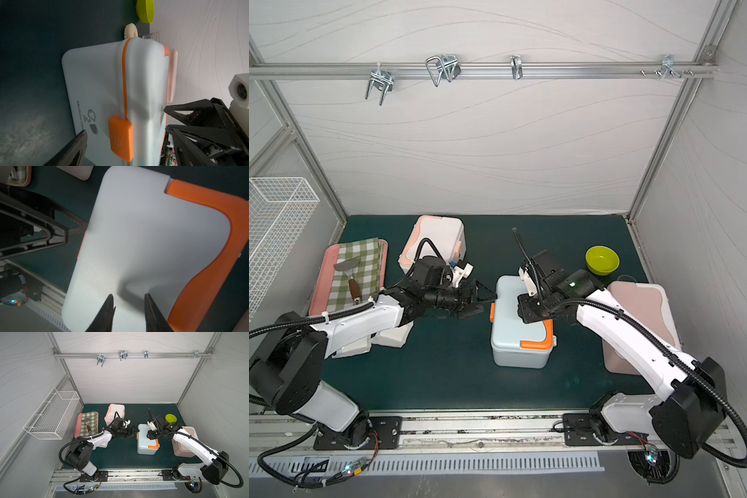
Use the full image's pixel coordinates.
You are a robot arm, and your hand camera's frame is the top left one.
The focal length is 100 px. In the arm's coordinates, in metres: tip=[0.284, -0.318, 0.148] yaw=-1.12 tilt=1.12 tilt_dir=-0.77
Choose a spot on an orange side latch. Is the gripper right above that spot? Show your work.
Orange side latch: pixel (121, 136)
Spot straight below the gripper: (56, 108)
Error right in the image ≈ 0.016 m
Error up in the image ≈ -0.018 m
Image right, in the arm's axes = (cos(yaw), sin(yaw)) = (cos(-1.12), sin(-1.12)) = (0.436, -0.900)
Image up, in the arm's axes = (-sin(yaw), cos(yaw)) = (0.900, 0.436)
Move = error right × image right + error up × image up = 0.016 × (0.436, -0.900) + (-0.018) × (0.900, 0.436) = (-0.009, -0.022) m
New position = tip + move = (0.284, -0.318) + (-0.009, -0.022) = (0.275, -0.340) m
Length of the move = √((-0.009)² + (-0.022)²) = 0.024 m
Lined up (within 0.02 m)? 0.024 ≥ 0.02, so no
